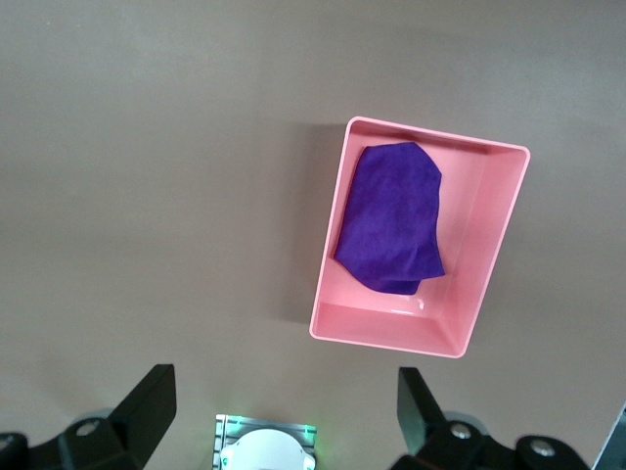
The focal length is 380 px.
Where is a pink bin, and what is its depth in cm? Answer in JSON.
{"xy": [428, 322], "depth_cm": 65.3}
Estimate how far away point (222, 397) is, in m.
0.715
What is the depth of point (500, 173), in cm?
53.9
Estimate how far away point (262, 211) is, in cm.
60.6
